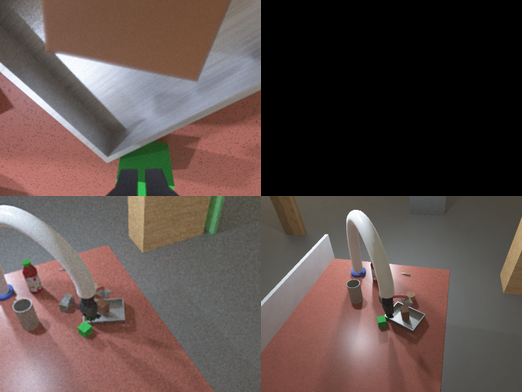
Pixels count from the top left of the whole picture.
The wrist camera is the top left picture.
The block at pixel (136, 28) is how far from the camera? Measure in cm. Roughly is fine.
4 cm

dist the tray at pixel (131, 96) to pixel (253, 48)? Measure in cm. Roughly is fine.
8 cm

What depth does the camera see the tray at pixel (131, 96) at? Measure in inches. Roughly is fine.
4 in

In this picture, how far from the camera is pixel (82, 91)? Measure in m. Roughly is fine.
0.11 m

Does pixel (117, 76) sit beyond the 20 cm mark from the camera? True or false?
false

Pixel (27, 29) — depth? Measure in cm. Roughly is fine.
9 cm

